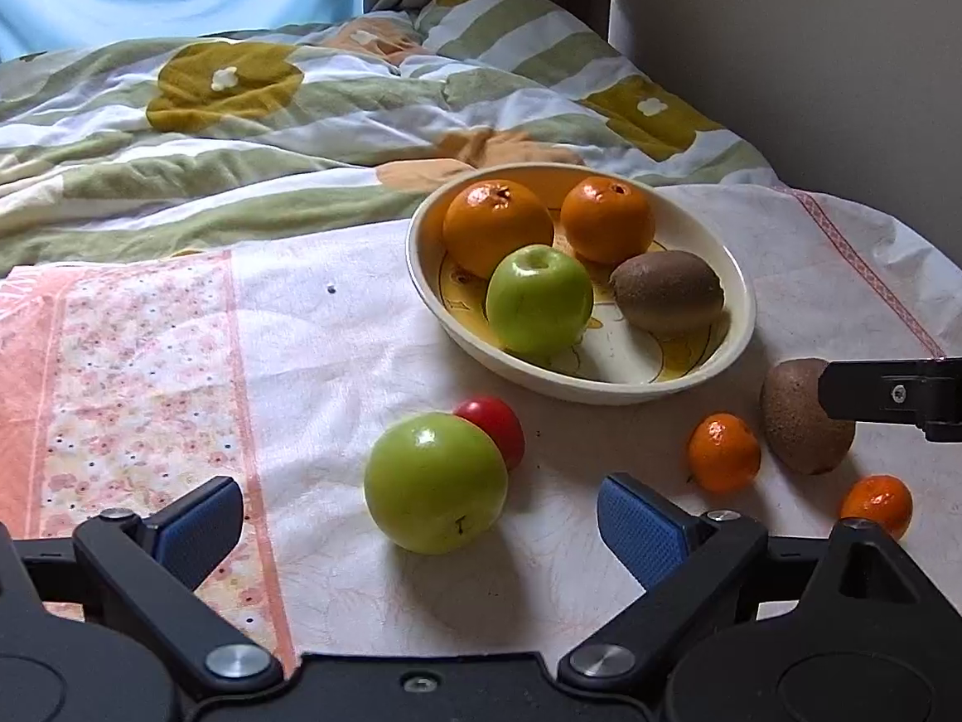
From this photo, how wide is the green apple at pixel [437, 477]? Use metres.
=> Approximately 0.055 m.
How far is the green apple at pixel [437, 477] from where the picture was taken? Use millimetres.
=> Approximately 223 mm.
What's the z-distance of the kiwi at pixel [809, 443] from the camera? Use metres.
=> Approximately 0.256 m.
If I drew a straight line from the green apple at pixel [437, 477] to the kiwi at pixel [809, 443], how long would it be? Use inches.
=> Approximately 7.4 in.
